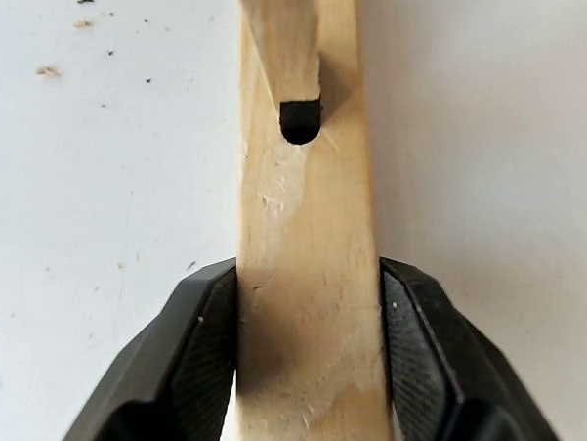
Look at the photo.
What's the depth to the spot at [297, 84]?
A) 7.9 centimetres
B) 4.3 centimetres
A)
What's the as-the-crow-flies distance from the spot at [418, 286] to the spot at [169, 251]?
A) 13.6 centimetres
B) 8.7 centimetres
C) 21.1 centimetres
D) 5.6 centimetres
B)
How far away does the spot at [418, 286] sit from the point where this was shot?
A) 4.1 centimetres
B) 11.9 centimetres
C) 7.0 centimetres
C)
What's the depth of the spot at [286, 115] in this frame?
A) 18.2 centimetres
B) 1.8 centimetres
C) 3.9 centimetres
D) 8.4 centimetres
D)
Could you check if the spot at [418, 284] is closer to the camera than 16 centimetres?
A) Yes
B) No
A)
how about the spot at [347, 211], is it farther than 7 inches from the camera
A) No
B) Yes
A)
